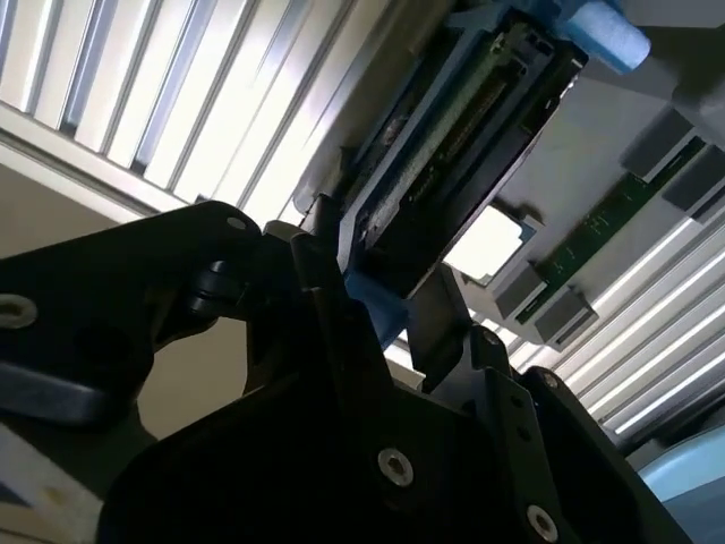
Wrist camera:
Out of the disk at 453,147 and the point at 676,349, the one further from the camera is the point at 676,349.
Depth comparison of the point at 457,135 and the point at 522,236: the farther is the point at 522,236.
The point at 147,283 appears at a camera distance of 8.0cm.
